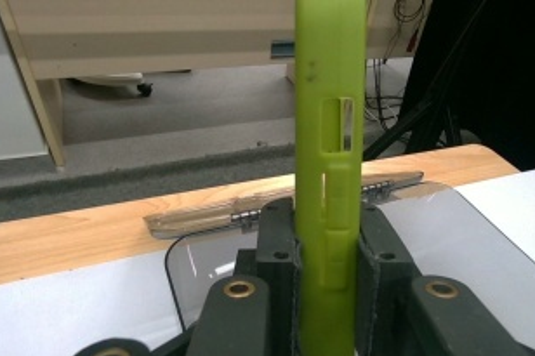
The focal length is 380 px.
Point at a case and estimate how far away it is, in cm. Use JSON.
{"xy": [330, 174], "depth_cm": 8.6}
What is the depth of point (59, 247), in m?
0.359
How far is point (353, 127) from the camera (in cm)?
8.4
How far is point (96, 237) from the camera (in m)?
0.373
